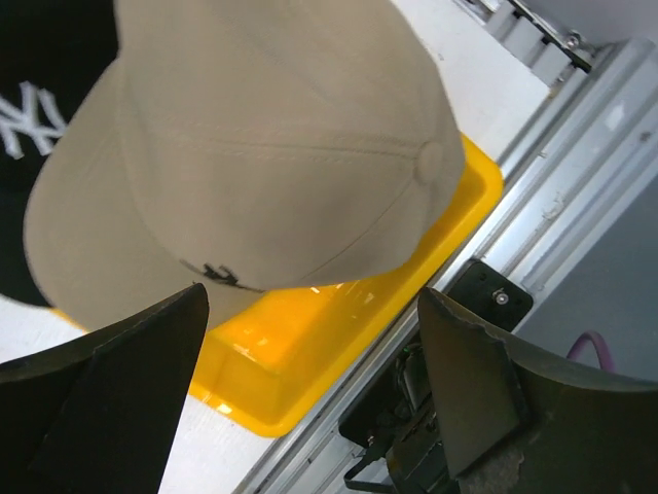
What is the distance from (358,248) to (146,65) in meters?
0.11

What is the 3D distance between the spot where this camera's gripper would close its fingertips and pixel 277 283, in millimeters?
38

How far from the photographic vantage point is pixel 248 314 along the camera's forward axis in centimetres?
32.9

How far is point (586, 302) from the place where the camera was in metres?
0.35

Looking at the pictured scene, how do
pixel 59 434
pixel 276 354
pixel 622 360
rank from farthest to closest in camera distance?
pixel 622 360 → pixel 276 354 → pixel 59 434

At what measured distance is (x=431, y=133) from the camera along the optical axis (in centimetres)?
15.6

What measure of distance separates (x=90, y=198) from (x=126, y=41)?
0.08 meters

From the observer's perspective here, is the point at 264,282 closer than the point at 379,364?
Yes

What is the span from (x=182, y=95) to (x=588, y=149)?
304 mm

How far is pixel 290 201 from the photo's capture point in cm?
15.4

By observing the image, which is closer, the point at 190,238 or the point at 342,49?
the point at 342,49

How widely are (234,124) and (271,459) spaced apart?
0.34 m

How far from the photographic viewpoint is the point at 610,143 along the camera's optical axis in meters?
0.31

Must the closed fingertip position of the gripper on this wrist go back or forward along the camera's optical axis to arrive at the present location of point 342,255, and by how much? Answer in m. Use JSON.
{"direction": "forward", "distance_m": 0.024}

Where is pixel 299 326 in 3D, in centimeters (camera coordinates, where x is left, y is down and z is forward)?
(2.5, 6.1, 33.6)

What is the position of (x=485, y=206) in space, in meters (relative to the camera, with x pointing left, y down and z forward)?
(-0.099, -0.030, 0.254)

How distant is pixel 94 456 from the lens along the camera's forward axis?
80 mm

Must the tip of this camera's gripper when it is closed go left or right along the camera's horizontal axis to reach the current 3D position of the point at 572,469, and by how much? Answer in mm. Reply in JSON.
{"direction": "right", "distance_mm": 44}

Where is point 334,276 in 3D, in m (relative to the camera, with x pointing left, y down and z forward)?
(-0.002, 0.011, 0.184)

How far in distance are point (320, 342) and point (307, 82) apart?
219mm

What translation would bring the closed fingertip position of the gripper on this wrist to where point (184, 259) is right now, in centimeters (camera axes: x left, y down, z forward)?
(6.6, -1.3, 5.2)

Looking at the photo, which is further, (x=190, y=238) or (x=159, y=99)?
(x=190, y=238)

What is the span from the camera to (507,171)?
0.31 m

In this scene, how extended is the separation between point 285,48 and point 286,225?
0.06 m

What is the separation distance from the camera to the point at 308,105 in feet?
0.46

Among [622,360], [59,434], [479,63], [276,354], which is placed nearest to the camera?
[59,434]

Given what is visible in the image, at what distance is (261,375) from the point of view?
0.33 m
